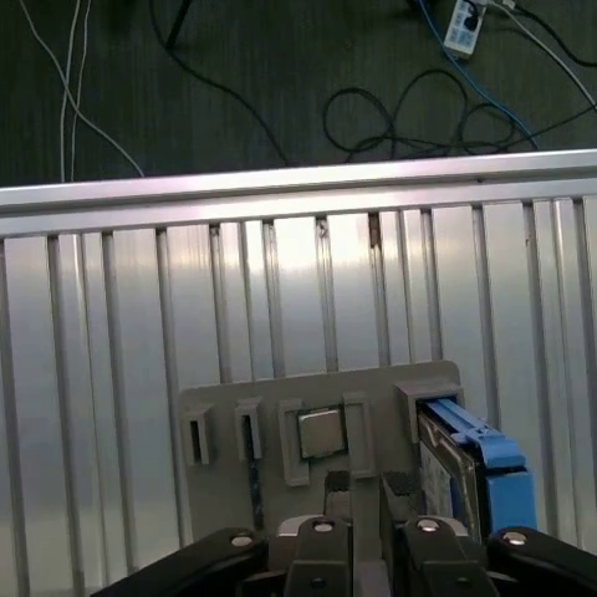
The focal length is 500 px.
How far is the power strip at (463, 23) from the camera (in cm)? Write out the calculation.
Actual span: about 7.4 cm
Opposite edges: (451, 20), (479, 29)
Span in the image = sqrt((479 - 451)^2 + (29 - 20)^2) = 29 px
Distance = focal length * actual span / span in the image = 500 * 7.4 / 29 = 127.6 cm
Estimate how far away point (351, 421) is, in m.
0.35
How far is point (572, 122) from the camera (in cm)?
124.7
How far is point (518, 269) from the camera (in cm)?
37.9
